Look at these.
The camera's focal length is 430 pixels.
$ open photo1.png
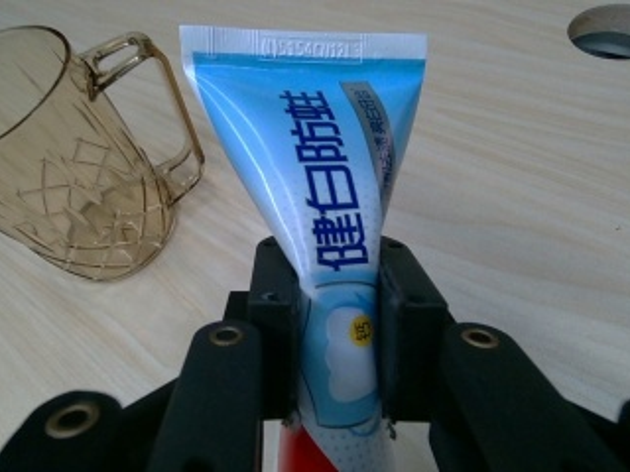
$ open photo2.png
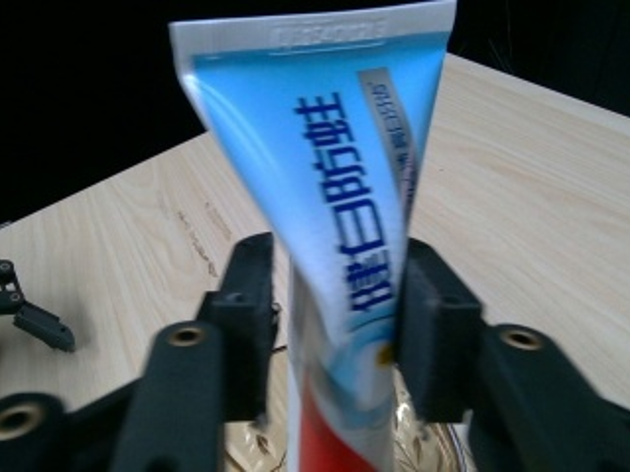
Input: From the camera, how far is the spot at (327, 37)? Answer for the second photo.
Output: ~0.08 m
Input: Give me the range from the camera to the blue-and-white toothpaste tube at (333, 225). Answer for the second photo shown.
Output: ~0.08 m
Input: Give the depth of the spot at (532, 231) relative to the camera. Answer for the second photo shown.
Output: ~0.28 m
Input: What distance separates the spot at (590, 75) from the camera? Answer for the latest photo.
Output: ~1.14 m
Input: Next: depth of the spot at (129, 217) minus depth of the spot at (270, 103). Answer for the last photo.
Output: ~0.29 m
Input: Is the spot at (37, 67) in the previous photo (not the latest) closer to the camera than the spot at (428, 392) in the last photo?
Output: no
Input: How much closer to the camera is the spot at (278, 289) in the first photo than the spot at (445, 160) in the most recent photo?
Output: 0.27 m
